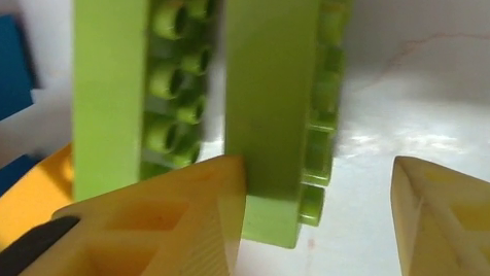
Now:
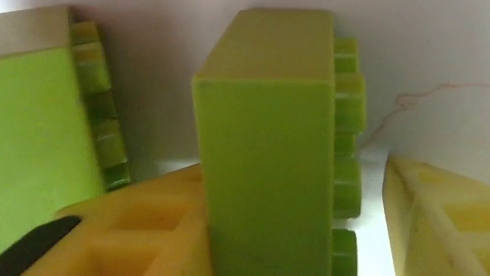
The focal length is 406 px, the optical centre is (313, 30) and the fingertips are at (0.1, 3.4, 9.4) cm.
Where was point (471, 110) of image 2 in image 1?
[460, 55]
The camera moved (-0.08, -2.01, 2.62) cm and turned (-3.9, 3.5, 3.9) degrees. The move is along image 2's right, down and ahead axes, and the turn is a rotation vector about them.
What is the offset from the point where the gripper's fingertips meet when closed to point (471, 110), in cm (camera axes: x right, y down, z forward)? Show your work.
In image 1: (460, 55)
Lens distortion: small
With the camera's turn undone = (460, 55) rotated by (3.9, -3.5, -3.9) degrees = (433, 18)
Parallax in y = 18 - 110 = -92 px
Pixels from centre = 18 - 30 = -12 px
Depth = (focal length * move down - pixels from centre * move ahead) / parallax = (406 * (-2.01) - (-12) * 2.62) / (-92) = (-816.06 - (-31.44)) / (-92) = -784.62 / (-92) = 8.5 cm
Right of the camera = (x - centre x) * depth / focal length = (471 - 313) * 8.5 / 406 = 3.3 cm
Down from the camera = (y - centre y) * depth / focal length = (110 - 30) * 8.5 / 406 = 1.7 cm
From the fingertips = (right, down, depth) - fingertips = (3.3, 1.7, 8.5) - (0.1, 3.4, 9.4) = (3.2, -1.7, -0.9) cm
If I closed now, would that point be between the fingertips? no
